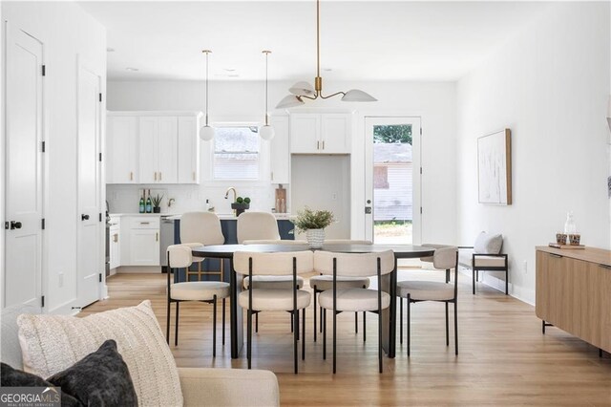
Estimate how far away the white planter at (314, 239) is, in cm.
425.8
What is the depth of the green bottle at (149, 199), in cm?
854.7
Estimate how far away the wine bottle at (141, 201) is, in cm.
852.3
